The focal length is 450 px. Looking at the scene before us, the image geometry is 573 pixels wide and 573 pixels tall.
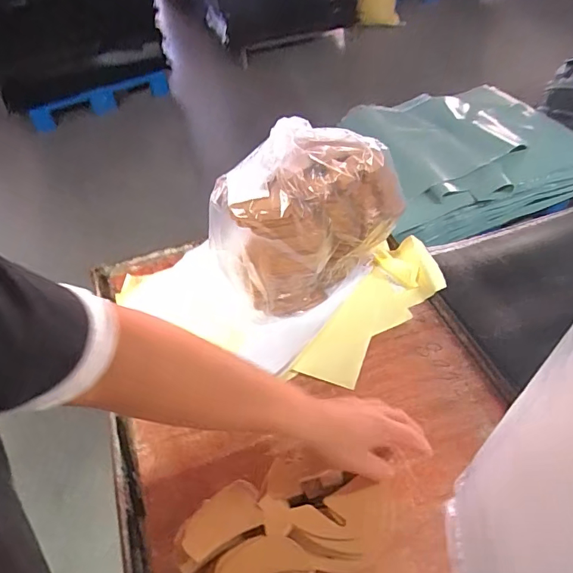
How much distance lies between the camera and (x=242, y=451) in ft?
1.86

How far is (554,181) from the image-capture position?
1502mm

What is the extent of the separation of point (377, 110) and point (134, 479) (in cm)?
164.3

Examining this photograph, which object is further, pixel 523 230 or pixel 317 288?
pixel 523 230

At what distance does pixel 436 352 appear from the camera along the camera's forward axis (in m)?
0.64

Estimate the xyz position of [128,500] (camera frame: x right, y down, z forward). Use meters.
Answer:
(-0.192, 0.261, 0.554)

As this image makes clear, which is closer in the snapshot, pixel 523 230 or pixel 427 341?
pixel 427 341

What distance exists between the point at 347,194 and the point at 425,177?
99.7 centimetres

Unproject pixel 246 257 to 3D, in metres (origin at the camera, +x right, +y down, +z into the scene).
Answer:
(-0.051, -0.038, 0.589)

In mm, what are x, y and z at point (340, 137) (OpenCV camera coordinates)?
(68, -187, 574)

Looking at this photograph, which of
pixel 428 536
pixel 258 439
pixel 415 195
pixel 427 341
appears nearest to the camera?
pixel 428 536

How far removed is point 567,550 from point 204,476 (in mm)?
435

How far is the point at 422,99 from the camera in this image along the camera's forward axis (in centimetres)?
176.4

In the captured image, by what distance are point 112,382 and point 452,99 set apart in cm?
184.0

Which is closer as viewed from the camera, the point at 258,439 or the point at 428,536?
the point at 428,536

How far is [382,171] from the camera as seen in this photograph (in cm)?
58.1

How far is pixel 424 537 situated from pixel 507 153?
1.40 metres

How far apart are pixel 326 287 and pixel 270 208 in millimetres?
208

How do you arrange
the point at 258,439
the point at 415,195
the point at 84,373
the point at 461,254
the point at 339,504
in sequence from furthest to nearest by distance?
the point at 415,195 > the point at 461,254 > the point at 258,439 > the point at 339,504 > the point at 84,373

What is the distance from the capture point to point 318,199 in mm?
539

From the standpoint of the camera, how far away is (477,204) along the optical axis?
1.45 m

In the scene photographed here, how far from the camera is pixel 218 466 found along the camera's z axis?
55.0 centimetres

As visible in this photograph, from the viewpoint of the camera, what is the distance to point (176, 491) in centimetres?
54.2
